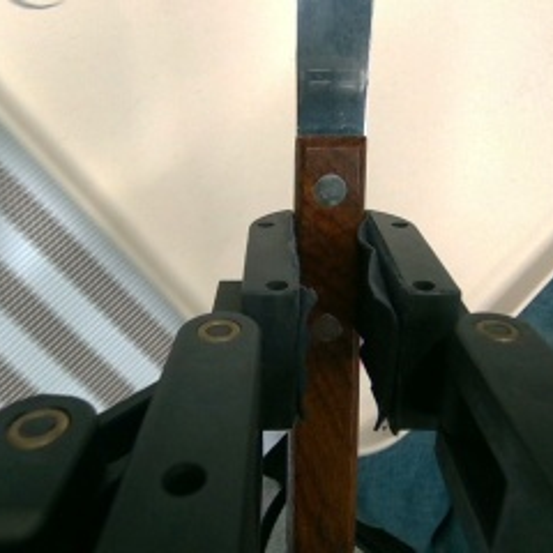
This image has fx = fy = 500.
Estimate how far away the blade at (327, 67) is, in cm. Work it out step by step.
Physical span ~ 1.3 cm
Edge pixels: (298, 67), (367, 67)
Span in the image = 367 - 298 = 69 px
Depth = focal length * physical span / span in the image = 500 * 1.3 / 69 = 9.4 cm
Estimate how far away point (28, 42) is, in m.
0.17
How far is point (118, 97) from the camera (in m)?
0.17
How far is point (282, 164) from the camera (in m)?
0.19
